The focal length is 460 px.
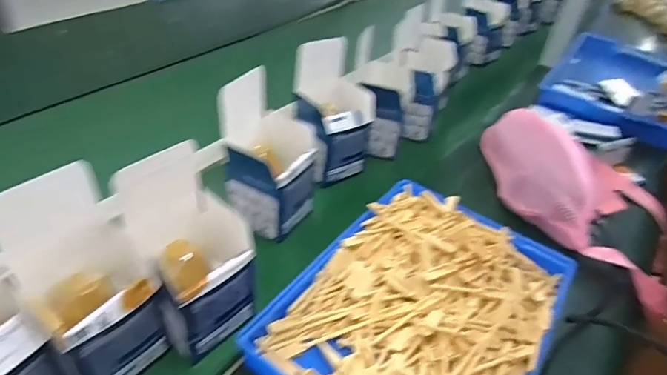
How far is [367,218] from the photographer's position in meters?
0.561

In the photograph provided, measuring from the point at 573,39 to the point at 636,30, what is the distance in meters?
0.768

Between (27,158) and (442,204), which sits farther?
(27,158)

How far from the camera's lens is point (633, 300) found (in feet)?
1.847

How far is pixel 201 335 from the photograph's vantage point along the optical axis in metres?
0.427

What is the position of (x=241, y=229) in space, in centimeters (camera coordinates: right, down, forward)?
(-9.3, 4.2, 46.7)

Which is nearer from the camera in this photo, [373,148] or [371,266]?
[371,266]

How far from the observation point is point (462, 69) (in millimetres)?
1045

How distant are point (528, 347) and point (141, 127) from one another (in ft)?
4.107

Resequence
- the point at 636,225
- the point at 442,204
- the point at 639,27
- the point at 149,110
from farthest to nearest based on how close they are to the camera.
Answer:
the point at 639,27, the point at 149,110, the point at 636,225, the point at 442,204

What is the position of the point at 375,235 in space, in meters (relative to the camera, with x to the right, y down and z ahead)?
(0.049, 0.055, 0.536)

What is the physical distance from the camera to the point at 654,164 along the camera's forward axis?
2.716ft

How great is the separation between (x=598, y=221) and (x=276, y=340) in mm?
458

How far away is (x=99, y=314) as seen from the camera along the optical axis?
367 mm

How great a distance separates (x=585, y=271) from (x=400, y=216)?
24.2 cm

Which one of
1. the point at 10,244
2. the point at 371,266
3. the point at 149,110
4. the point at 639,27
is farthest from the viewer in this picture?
the point at 639,27

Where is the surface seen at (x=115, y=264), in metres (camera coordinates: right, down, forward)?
(-0.194, 0.069, 0.411)

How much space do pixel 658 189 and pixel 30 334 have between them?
992 mm

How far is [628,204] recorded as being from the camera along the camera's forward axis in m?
0.670

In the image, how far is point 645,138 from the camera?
2.661 ft

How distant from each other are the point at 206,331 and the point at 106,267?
0.105 meters

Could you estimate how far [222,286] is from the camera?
16.35 inches
